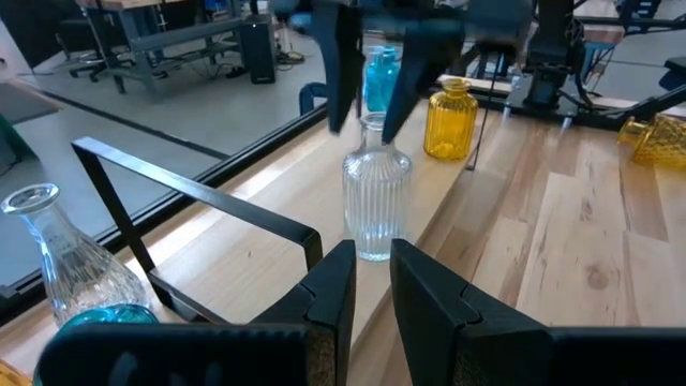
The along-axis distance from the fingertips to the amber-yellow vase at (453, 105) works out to 13.8 in.
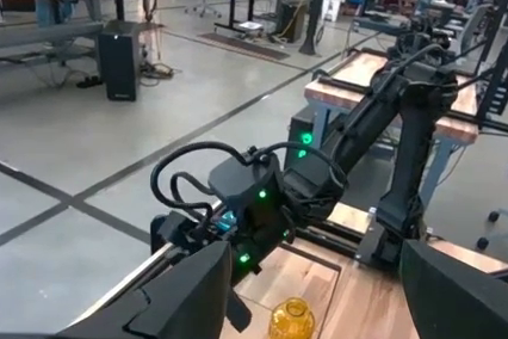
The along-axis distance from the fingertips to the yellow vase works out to 12.6 in.
